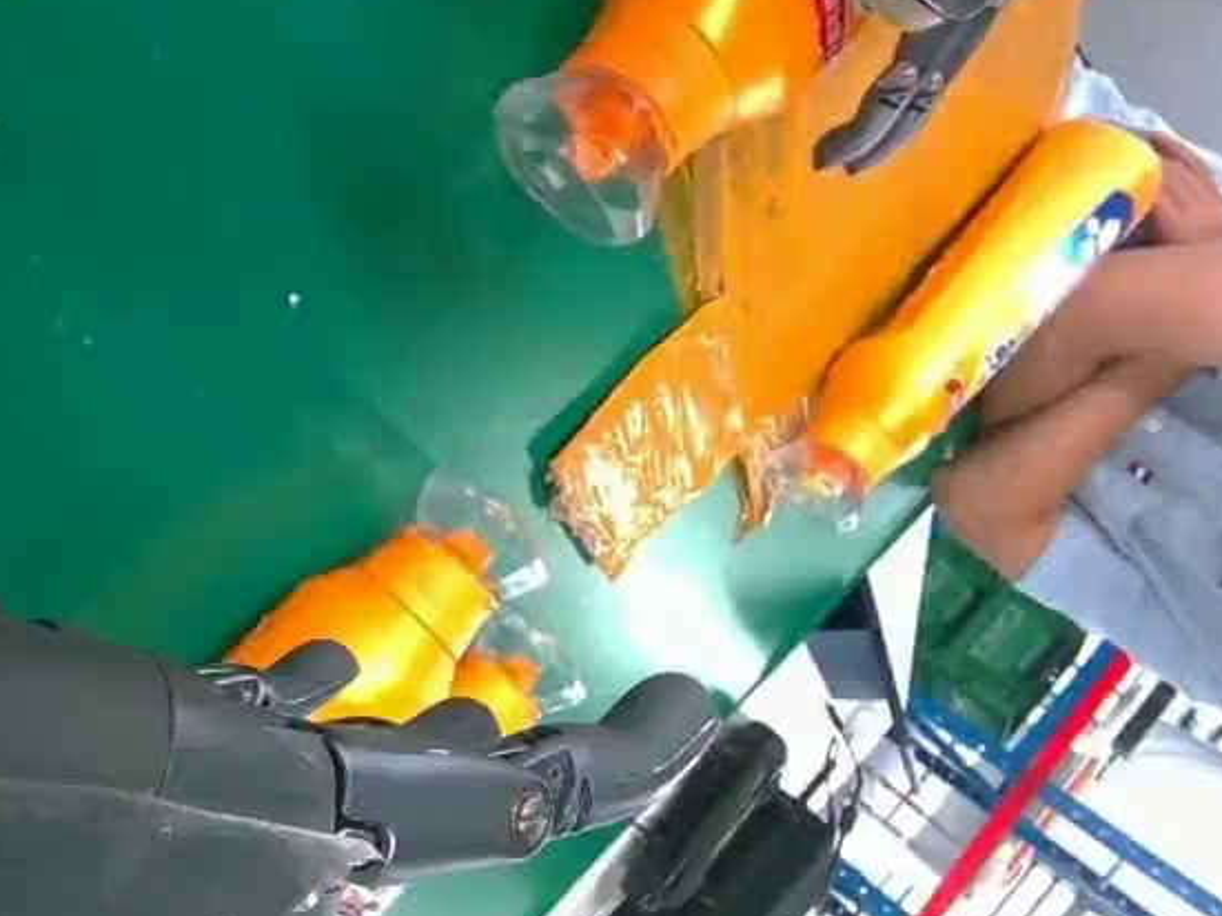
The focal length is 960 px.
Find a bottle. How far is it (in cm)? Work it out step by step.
Pixel: (1074, 196)
Edges: (791, 503), (1130, 134)
Size in the image = √((1130 - 791)² + (503 - 134)²) = 501 px
True size ≈ 28.2 cm
Depth = focal length × true size / size in the image = 960 × 28.2 / 501 = 54.0 cm
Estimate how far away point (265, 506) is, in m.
0.342
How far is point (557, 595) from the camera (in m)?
0.498
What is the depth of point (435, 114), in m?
0.305
